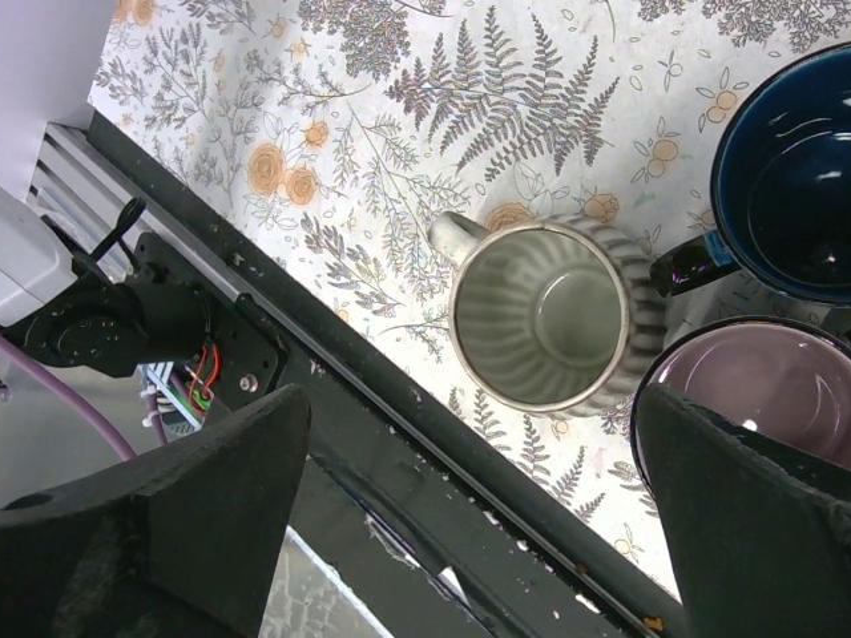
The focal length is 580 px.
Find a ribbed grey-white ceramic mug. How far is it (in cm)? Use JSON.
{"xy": [555, 313], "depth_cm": 33.0}
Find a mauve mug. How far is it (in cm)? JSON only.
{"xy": [762, 368], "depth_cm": 25.9}
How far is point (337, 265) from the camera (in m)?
0.41
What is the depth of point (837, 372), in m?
0.23
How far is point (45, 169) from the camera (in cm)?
59.4
